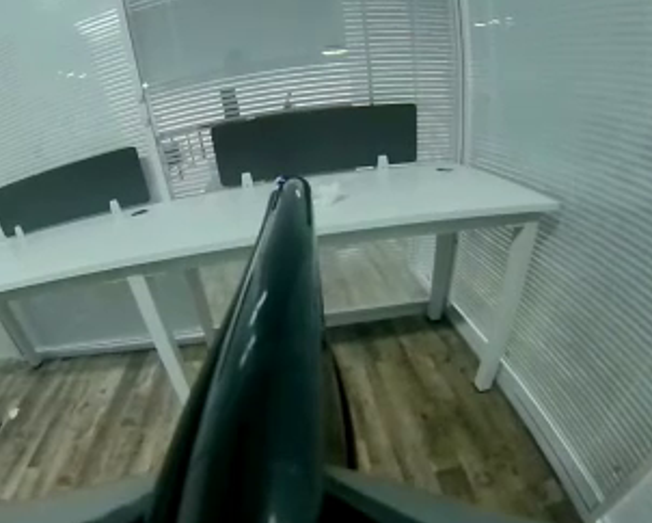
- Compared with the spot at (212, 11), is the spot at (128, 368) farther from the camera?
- yep
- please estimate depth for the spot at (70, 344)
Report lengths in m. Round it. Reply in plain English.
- 1.4 m from the camera.
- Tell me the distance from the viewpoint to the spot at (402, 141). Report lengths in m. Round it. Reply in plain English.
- It's about 1.3 m away.
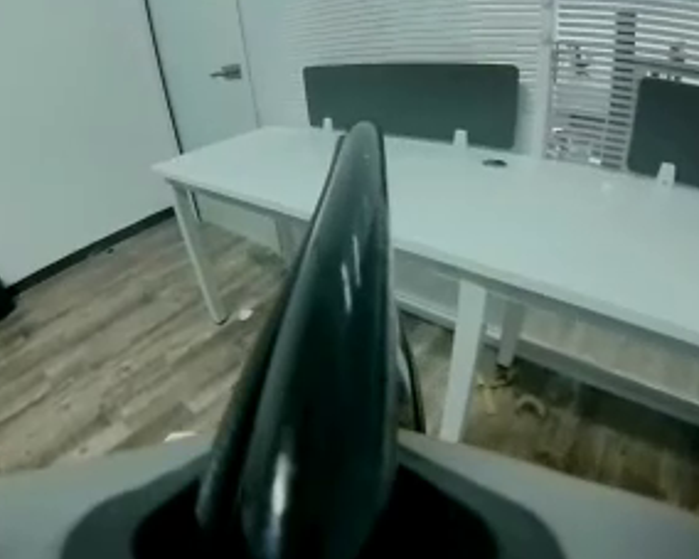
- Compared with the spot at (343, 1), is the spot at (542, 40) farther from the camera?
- nope
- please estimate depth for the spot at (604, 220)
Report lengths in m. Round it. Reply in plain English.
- 0.6 m from the camera.
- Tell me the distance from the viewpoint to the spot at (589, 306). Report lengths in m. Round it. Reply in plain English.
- It's about 0.5 m away.
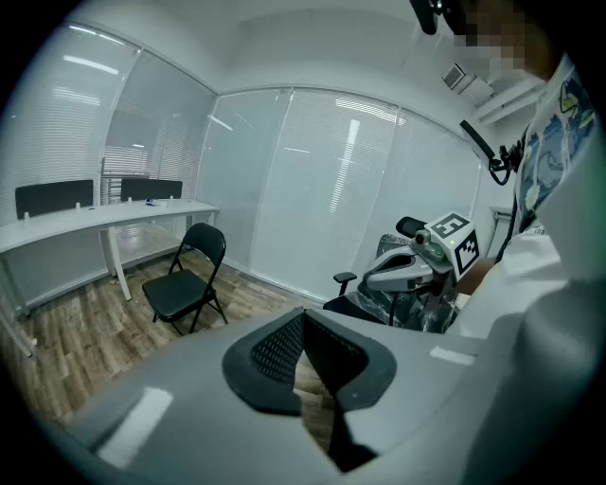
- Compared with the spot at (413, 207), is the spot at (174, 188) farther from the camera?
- yep
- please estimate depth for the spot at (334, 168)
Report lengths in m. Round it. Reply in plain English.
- 1.3 m from the camera.
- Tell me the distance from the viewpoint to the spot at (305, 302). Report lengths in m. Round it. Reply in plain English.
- It's about 1.6 m away.
